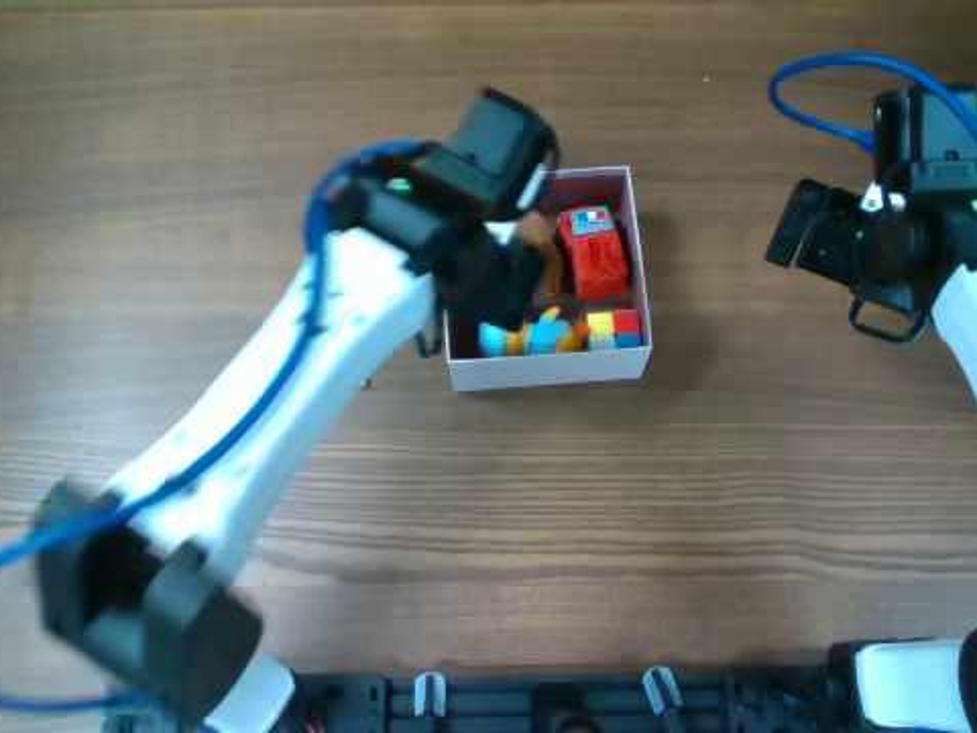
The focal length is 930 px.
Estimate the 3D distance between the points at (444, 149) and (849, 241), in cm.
31.5
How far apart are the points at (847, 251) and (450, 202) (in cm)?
33.4
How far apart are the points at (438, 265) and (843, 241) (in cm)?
35.0
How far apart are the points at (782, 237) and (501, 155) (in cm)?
28.0
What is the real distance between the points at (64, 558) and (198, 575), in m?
0.066
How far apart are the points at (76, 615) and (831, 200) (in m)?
0.568
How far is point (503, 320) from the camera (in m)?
0.674
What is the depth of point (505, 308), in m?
0.674
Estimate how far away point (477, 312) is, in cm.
67.5
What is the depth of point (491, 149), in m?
0.552
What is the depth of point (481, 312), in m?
0.675
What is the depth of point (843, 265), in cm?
69.9
